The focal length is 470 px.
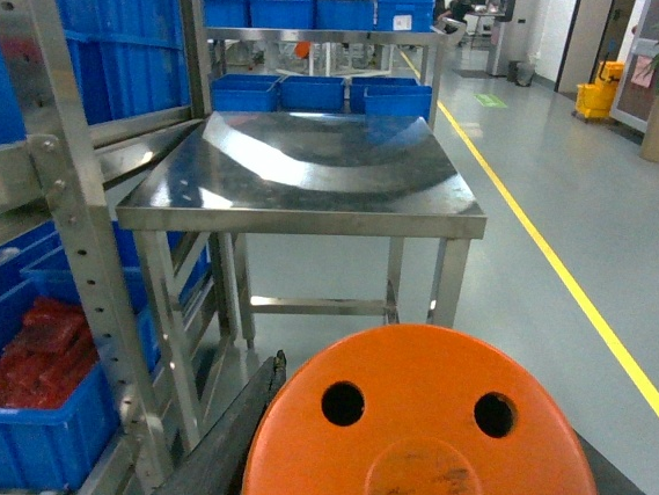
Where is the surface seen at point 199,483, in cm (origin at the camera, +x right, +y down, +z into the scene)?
(-1.8, 3.3, 6.3)

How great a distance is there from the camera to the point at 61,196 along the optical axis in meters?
0.59

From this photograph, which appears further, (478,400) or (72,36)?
(72,36)

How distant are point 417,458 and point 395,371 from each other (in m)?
0.01

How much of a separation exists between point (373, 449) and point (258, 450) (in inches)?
0.61

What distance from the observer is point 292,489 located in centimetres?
6.1

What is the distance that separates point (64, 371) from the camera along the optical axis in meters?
0.92

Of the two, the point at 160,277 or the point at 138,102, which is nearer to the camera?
the point at 160,277

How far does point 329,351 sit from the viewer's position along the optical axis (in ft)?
0.23

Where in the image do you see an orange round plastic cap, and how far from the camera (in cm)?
(422, 435), 6.3 cm

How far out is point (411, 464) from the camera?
6.1 cm

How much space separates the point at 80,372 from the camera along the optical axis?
0.93m

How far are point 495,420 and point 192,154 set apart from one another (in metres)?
0.92

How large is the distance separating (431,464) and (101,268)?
0.68 m

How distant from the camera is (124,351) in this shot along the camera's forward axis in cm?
73.1

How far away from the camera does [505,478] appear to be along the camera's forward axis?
61 millimetres

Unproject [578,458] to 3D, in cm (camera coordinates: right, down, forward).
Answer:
(3.4, 2.9, 6.2)

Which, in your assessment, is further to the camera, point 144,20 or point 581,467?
point 144,20
